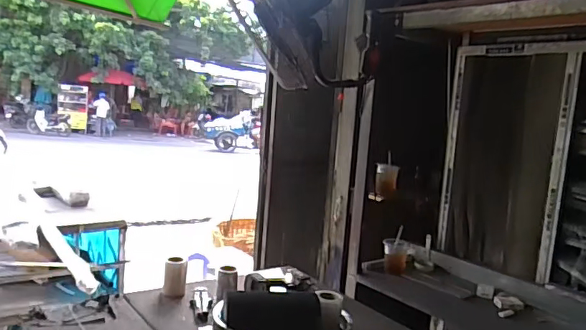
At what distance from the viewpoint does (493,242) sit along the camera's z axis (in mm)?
2360

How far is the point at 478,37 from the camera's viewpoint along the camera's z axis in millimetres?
2513

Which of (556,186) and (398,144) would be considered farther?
(398,144)

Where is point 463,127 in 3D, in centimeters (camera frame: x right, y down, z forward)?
(88.3, -19.5, 250.0)

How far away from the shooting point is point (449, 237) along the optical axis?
2569 millimetres

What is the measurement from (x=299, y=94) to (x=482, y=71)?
1.021 meters

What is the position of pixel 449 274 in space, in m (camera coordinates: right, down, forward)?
(0.800, 0.559, 2.463)

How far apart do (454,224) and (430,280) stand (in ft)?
1.297

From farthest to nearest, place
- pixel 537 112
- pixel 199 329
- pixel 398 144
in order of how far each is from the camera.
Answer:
1. pixel 398 144
2. pixel 537 112
3. pixel 199 329

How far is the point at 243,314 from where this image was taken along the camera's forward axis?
1561 mm

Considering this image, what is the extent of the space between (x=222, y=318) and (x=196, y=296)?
12.97 inches

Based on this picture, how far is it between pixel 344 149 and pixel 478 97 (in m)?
0.768

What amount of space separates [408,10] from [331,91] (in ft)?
2.577

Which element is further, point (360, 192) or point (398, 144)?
point (398, 144)

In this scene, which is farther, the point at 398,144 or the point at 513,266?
the point at 398,144

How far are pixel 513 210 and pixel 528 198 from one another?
94 millimetres

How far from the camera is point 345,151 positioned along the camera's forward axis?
9.083 feet

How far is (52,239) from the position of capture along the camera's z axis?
2.392m

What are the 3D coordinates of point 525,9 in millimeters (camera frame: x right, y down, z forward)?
(796, -533, 1654)

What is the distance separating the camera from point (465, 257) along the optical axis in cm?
248.6

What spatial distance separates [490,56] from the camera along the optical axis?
237.7 cm

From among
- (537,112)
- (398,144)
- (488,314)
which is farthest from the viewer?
(398,144)

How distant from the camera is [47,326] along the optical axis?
1.259 metres
